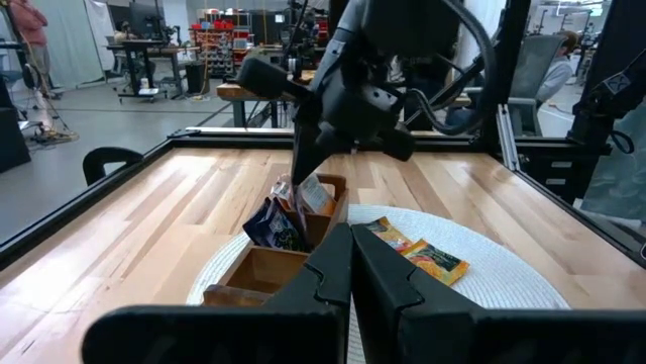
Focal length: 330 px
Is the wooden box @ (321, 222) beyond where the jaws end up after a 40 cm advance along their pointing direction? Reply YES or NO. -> NO
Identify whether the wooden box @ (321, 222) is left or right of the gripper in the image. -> left
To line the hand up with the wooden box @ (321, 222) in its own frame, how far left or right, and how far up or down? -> left 1.6 cm; down 11.4 cm
